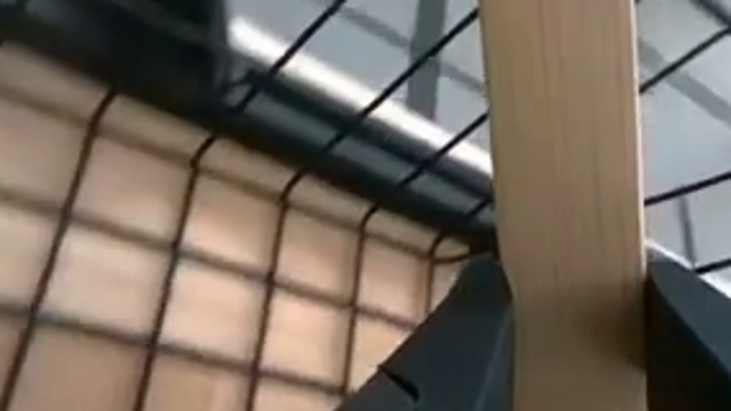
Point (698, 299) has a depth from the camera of 3.5 inches.
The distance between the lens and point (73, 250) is 8.6 inches.
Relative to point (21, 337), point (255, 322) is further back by 1.4 inches.
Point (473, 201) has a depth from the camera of 11.3 inches.
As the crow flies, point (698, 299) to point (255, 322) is 6.6 inches.
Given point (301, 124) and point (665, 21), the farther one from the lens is point (665, 21).
